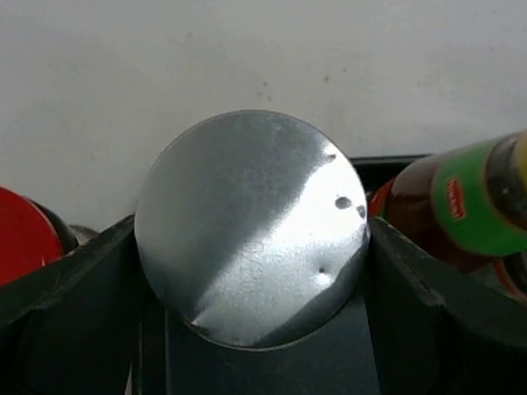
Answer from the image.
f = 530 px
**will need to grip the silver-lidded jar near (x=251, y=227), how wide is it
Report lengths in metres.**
Probably around 0.058 metres.

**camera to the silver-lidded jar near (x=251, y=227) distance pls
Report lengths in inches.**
About 5.1 inches.

